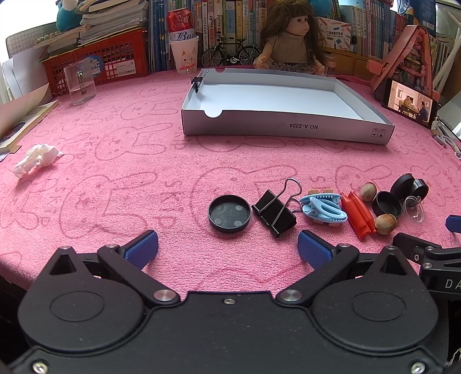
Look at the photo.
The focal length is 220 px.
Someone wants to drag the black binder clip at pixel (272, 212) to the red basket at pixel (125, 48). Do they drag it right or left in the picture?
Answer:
left
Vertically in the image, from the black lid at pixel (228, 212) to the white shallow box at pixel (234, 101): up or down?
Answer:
up
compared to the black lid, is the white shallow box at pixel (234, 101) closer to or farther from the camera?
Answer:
farther
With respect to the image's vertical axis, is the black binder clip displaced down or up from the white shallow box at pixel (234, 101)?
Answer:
down
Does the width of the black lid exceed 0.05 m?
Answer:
No.
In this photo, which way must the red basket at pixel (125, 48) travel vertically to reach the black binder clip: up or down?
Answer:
down
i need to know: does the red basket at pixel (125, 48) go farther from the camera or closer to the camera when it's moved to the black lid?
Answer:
closer
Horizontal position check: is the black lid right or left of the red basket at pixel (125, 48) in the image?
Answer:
right
